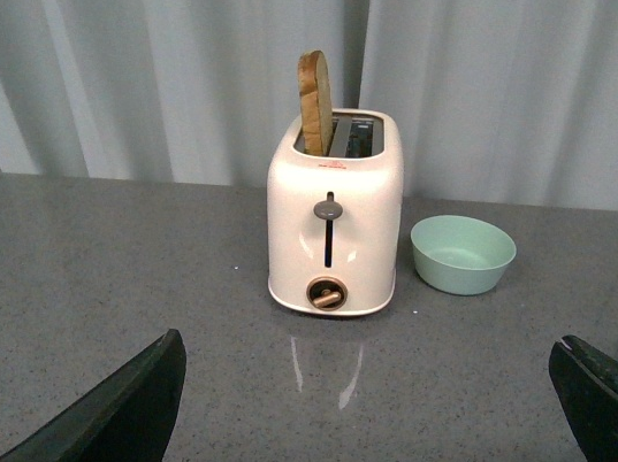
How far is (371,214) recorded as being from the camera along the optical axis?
40.3 cm

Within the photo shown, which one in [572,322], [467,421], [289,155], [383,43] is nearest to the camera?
[467,421]

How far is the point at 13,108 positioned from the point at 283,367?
0.644 meters

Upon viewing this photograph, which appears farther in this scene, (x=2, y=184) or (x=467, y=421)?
(x=2, y=184)

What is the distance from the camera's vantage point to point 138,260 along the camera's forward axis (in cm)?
57.9

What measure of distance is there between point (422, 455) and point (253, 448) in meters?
0.129

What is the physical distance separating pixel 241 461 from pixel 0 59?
27.80 inches

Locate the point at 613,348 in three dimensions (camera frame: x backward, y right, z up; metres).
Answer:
(-0.437, 0.302, -0.117)

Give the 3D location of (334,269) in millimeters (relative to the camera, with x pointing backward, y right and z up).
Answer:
(-428, 24, -36)

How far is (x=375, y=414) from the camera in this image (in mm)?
370

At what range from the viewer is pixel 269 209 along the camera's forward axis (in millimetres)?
432

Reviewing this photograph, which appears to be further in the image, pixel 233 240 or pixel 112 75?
pixel 112 75

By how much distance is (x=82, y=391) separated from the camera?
0.394 metres

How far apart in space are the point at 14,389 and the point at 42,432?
0.408m

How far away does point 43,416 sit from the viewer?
0.371 meters

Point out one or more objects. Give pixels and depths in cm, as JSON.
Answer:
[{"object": "toaster", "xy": [334, 230], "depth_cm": 40.8}, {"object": "green bowl", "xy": [463, 254], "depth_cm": 58.1}]

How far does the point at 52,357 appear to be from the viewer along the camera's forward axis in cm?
42.9

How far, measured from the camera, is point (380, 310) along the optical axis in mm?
490
